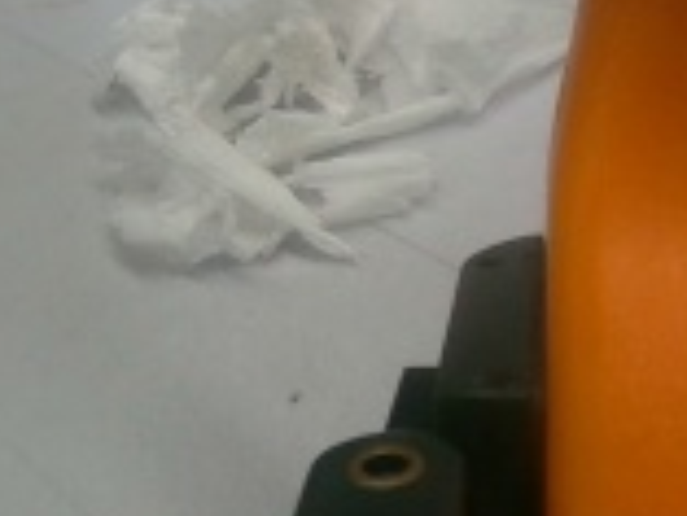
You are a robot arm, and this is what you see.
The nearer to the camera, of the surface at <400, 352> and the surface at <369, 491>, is the surface at <369, 491>.
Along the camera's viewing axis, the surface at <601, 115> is 85 mm out.
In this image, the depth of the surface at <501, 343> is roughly 85 mm.
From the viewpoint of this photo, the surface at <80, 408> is 232 mm away.
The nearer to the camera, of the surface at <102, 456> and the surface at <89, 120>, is the surface at <102, 456>.
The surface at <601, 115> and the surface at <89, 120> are 244 mm apart.
